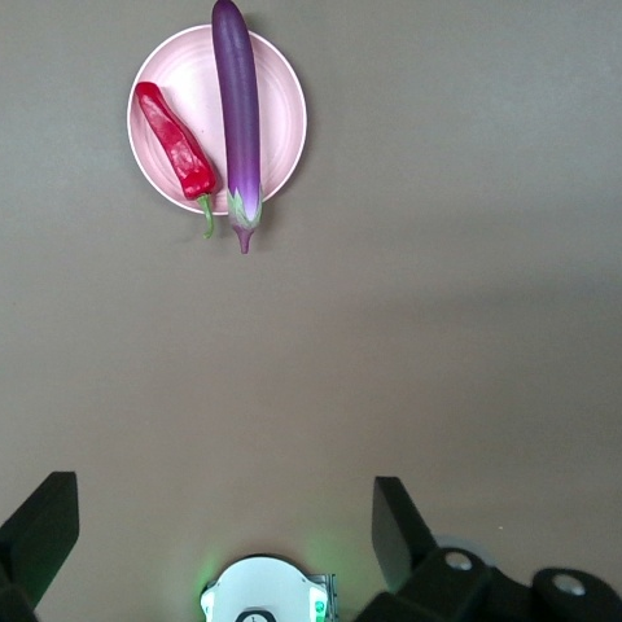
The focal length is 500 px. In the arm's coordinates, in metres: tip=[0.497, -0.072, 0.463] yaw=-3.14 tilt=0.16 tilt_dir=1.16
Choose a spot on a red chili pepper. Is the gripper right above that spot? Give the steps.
Red chili pepper: pixel (192, 167)
Spot straight below the gripper: (273, 278)
Offset right in the picture ≈ -0.085 m
Offset up in the picture ≈ 0.131 m
Picture right, in the arm's axes = (cos(yaw), sin(yaw)) = (cos(-3.14), sin(-3.14)) = (-1.000, -0.002)
Picture up, in the arm's axes = (-sin(yaw), cos(yaw)) = (0.002, -1.000)
Move = offset right * picture right + offset up * picture up = -0.085 * (-1.000, -0.002) + 0.131 * (0.002, -1.000) = (0.085, -0.131) m
Goal = tip + move = (0.497, -0.072) + (0.085, -0.131) = (0.582, -0.203) m
Distance to move = sqrt(0.085^2 + (-0.131)^2) = 0.156 m
Lined up (within 0.02 m)? 0.156 >= 0.02, so no
